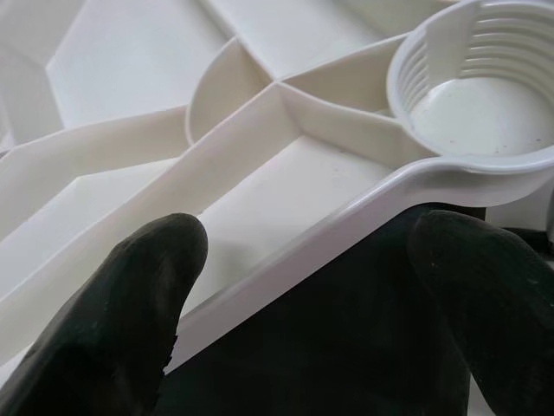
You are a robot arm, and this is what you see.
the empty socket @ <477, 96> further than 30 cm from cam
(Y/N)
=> N
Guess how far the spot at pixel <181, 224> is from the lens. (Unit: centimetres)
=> 9.0 cm
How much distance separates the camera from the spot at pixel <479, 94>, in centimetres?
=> 12.3 cm
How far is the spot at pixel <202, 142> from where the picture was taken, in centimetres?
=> 13.7 cm
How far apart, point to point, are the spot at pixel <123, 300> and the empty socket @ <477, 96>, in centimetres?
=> 12.9 cm
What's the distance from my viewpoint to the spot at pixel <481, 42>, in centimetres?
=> 11.5 cm
